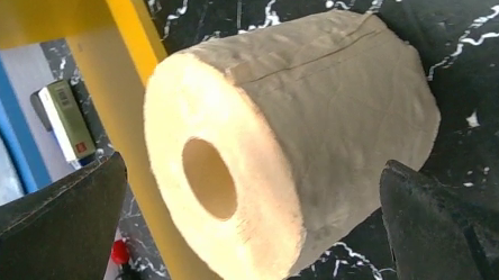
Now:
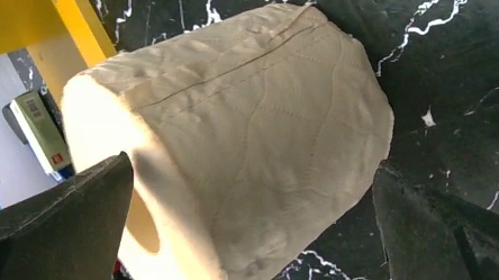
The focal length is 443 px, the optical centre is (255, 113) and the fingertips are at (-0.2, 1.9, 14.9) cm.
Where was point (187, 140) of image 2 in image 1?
[281, 114]
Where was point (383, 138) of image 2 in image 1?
[429, 136]
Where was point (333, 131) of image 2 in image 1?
[393, 122]
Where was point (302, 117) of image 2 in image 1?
[370, 106]
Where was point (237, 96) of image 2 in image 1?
[319, 82]
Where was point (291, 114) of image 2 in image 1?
[361, 102]
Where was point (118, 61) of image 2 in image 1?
[213, 44]
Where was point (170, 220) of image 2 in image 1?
[255, 184]
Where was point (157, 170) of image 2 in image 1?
[253, 137]
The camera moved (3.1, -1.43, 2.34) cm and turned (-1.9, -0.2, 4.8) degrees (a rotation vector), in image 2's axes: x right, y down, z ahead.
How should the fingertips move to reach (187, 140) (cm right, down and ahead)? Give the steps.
Match in image 1: (281, 114)
Lens distortion: small
Corrected for the turn = (281, 114) rotated by (1.9, 0.2, -4.8) degrees = (282, 97)
Shift in x = 282 − 187 = 95 px
Pixels from centre = 282 − 255 = 27 px
Depth = (focal length × move right − pixels from centre × move ahead) ÷ shift = (443 × 3.1 − 27 × 2.34) ÷ 95 = (1373.3 − 63.18) ÷ 95 = 1310.12 ÷ 95 = 13.8 cm
Right of the camera = (x − centre x) × depth ÷ focal length = (187 − 255) × 13.8 ÷ 443 = -2.1 cm
Down from the camera = (y − centre y) × depth ÷ focal length = (140 − 113) × 13.8 ÷ 443 = 0.8 cm
From the fingertips = (right, down, depth) − fingertips = (-2.1, 0.8, 13.8) − (-0.2, 1.9, 14.9) = (-1.9, -1.1, -1.1) cm
If I closed now, would that point be between the fingertips? maybe
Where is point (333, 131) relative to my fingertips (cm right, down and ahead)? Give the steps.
Match in image 1: (393, 122)
Lens distortion: small
Corrected for the turn = (393, 122) rotated by (1.9, 0.2, -4.8) degrees = (394, 96)
Shift in x = 394 − 333 = 61 px
Pixels from centre = 394 − 255 = 139 px
Depth = (focal length × move right − pixels from centre × move ahead) ÷ shift = (443 × 3.1 − 139 × 2.34) ÷ 61 = (1373.3 − 325.26) ÷ 61 = 1048.04 ÷ 61 = 17.2 cm
Right of the camera = (x − centre x) × depth ÷ focal length = (333 − 255) × 17.2 ÷ 443 = 3.0 cm
Down from the camera = (y − centre y) × depth ÷ focal length = (131 − 113) × 17.2 ÷ 443 = 0.7 cm
From the fingertips = (right, down, depth) − fingertips = (3.0, 0.7, 17.2) − (-0.2, 1.9, 14.9) = (3.2, -1.2, 2.3) cm
If I closed now, would that point be between the fingertips? no
